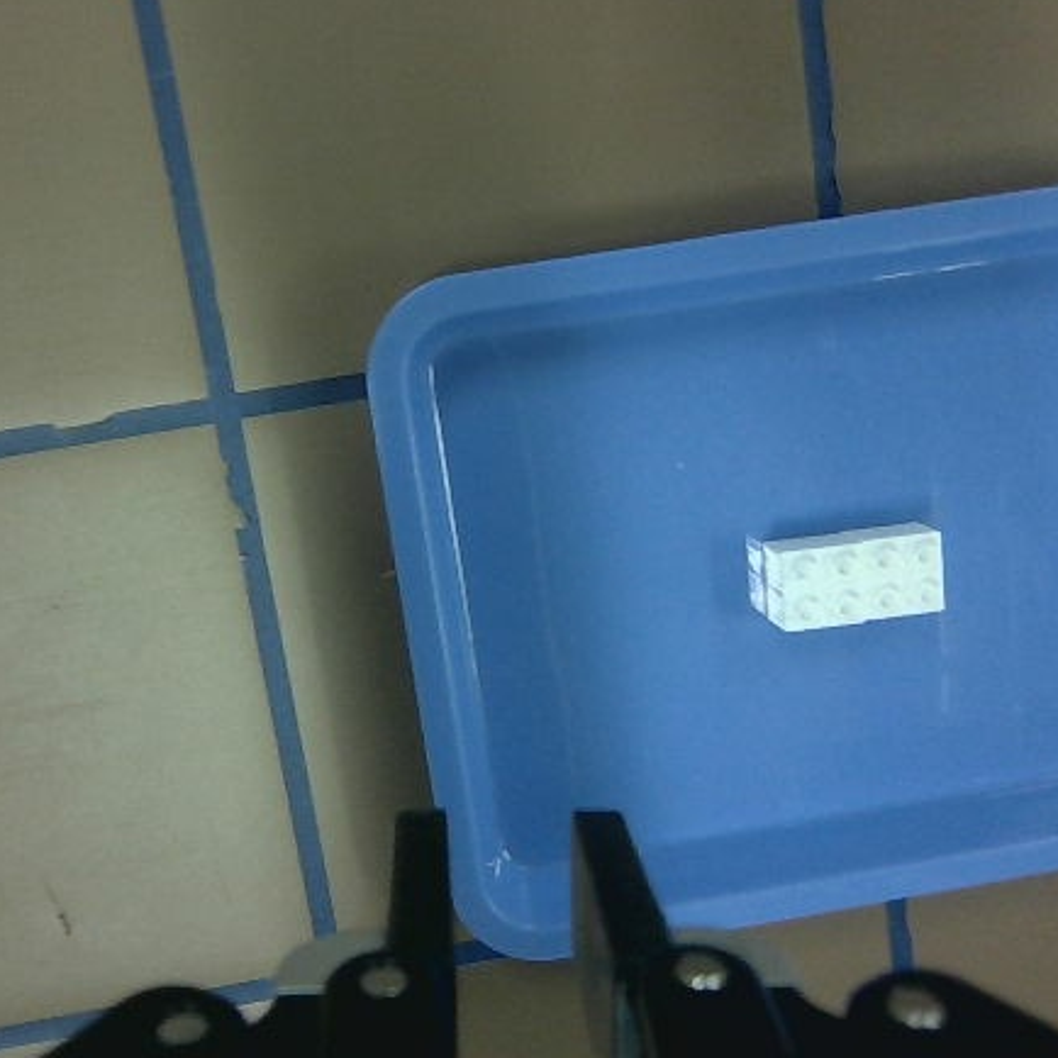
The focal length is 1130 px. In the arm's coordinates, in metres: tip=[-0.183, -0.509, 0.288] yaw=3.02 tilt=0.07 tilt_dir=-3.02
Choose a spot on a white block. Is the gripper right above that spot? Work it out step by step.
White block: at (856, 576)
Going straight down, the gripper lands at: (413, 570)
Gap right in the picture ≈ 0.172 m
Gap up in the picture ≈ -0.011 m
Picture right, in the arm's axes = (cos(yaw), sin(yaw)) = (cos(3.02), sin(3.02)) = (-0.993, 0.121)
Picture up, in the arm's axes = (-sin(yaw), cos(yaw)) = (-0.121, -0.993)
Move = gap right · picture right + gap up · picture up = 0.172 · (-0.993, 0.121) + (-0.011) · (-0.121, -0.993) = (-0.169, 0.032) m
Target = tip + move = (-0.183, -0.509) + (-0.169, 0.032) = (-0.352, -0.477) m
Length of the move = √((-0.169)² + 0.032²) = 0.172 m
Lined up (within 0.02 m)? 0.172 ≥ 0.02, so no
